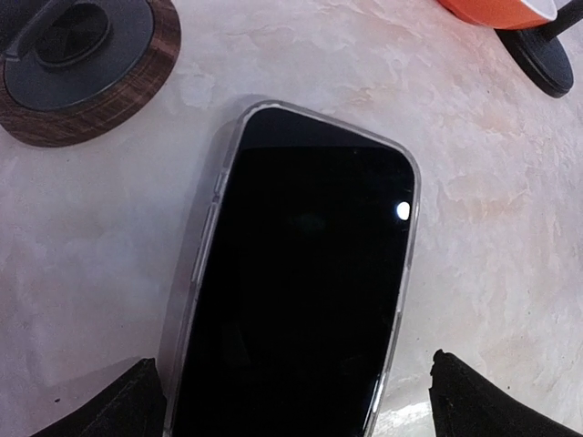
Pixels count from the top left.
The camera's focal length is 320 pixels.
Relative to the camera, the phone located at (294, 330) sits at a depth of 10.4 cm.
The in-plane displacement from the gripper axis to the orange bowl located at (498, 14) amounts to 12.8 cm to the right and 13.9 cm up.
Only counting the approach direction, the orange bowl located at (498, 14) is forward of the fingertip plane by 12.2 cm.
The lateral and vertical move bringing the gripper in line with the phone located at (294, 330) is 0.0 cm to the left and 0.8 cm up.
